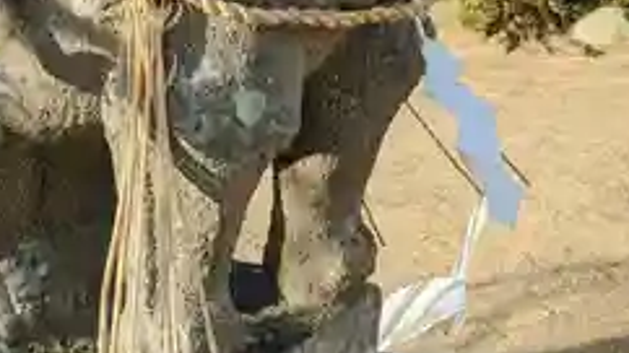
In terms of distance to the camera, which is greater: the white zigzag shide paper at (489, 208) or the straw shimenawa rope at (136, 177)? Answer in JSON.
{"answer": "white zigzag shide paper"}

